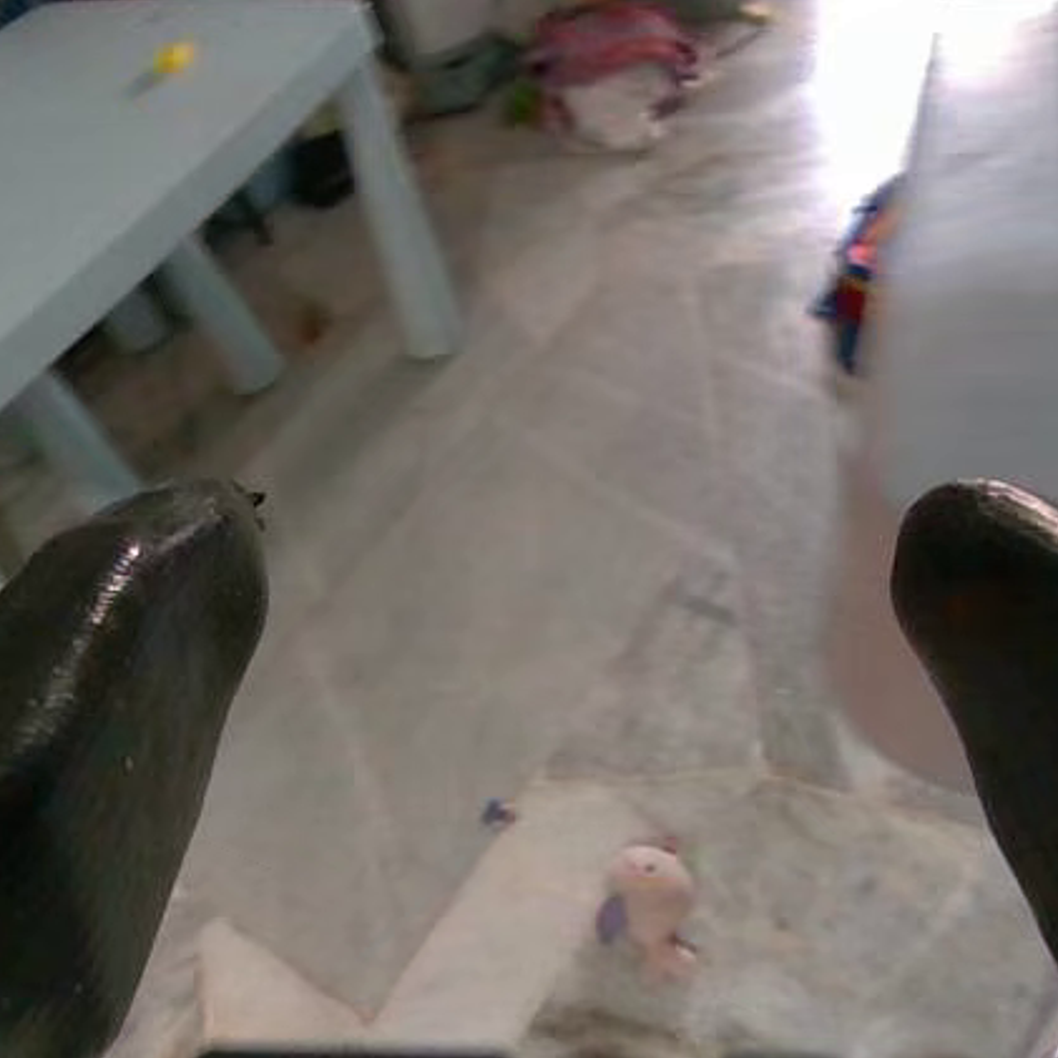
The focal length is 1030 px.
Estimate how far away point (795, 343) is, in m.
1.25
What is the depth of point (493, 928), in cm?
84.2
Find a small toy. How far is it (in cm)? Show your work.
Location: (647, 908)
Endpoints: (598, 912), (691, 909)
Span in the image = sqrt((691 - 598)**2 + (912 - 909)**2) = 93 px
True span ~ 7.5 cm
Depth = focal length * true span / span in the image = 1030 * 7.5 / 93 = 83.1 cm
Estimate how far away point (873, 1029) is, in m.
0.75
